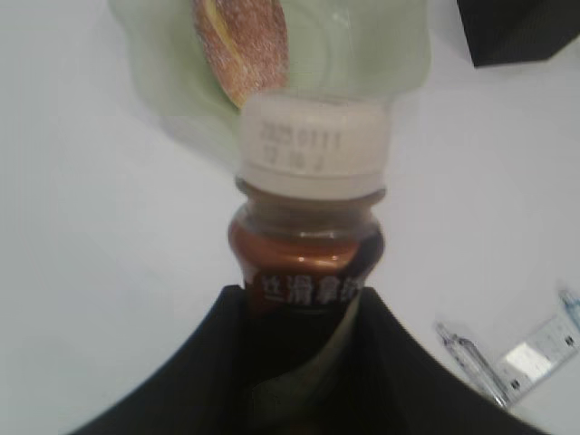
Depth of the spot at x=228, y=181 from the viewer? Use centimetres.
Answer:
32.8 centimetres
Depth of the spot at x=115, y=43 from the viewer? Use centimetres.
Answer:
33.8 centimetres
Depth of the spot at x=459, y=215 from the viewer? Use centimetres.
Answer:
34.6 centimetres
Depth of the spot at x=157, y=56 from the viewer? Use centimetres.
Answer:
29.9 centimetres
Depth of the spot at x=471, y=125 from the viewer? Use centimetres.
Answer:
36.3 centimetres
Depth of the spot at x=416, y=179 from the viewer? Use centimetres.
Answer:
34.7 centimetres
